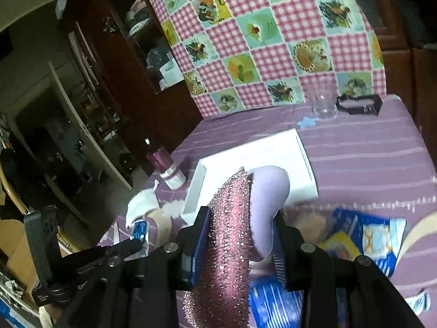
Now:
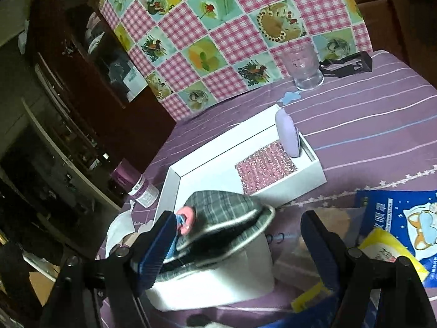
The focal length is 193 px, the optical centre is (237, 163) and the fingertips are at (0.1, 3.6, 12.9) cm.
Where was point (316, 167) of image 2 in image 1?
[312, 185]
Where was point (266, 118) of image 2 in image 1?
[284, 137]
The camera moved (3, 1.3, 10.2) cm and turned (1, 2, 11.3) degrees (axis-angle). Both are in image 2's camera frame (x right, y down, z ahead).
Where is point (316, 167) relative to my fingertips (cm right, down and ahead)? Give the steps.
In image 1: (312, 185)
Lens distortion: small
Corrected for the turn = (312, 185) rotated by (-1, -2, -11.3) degrees = (308, 174)
Shift in x = 308 − 316 = -8 px, too small to triangulate
Estimated depth ≈ 19.5 cm
Right of the camera ≈ 8.4 cm
Down from the camera ≈ 0.5 cm
From the fingertips = (right, down, depth) − fingertips = (8.4, 0.5, 19.5) − (0.1, 3.6, 12.9) = (8.3, -3.1, 6.6) cm
Would the fingertips close on that exact spot? no
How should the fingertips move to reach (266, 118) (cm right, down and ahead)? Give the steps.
In image 1: (284, 137)
Lens distortion: small
Corrected for the turn = (284, 137) rotated by (-1, -2, -11.3) degrees = (271, 133)
Shift in y = 133 − 118 = 15 px
Pixels from centre = 133 − 163 = -30 px
Depth = (focal length × move down − pixels from centre × move ahead) ÷ shift = (193 × 1.3 − (-30) × 10.2) ÷ 15 = (250.9 − (-306)) ÷ 15 = 556.9 ÷ 15 = 37.1 cm
Right of the camera ≈ 5.6 cm
Down from the camera ≈ -8.9 cm
From the fingertips = (right, down, depth) − fingertips = (5.6, -8.9, 37.1) − (0.1, 3.6, 12.9) = (5.5, -12.5, 24.2) cm
Would the fingertips close on that exact spot? no
